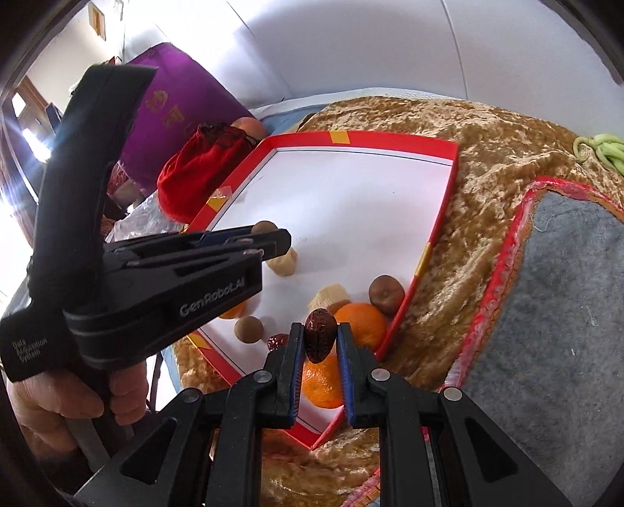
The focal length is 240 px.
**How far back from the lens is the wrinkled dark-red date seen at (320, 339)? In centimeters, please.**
11.0

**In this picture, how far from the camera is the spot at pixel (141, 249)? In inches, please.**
4.4

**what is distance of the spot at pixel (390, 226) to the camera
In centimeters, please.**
18.7

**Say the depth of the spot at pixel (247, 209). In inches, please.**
11.0

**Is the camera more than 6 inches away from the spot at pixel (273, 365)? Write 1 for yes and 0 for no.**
0

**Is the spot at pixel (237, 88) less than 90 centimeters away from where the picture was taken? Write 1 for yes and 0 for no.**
1

